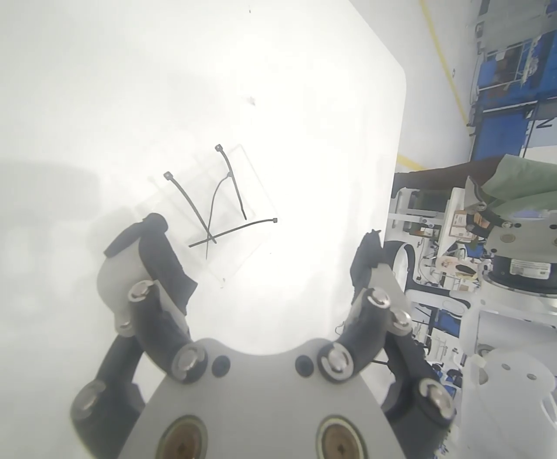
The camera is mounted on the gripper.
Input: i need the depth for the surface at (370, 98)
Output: About 14.9 inches
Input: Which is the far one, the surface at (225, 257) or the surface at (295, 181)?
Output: The surface at (295, 181)
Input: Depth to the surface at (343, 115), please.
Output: About 13.0 inches
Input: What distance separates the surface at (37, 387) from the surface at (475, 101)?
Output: About 250.3 inches
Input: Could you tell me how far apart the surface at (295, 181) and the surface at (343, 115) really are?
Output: About 6.2 inches
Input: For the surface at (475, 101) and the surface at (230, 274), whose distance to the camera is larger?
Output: The surface at (475, 101)
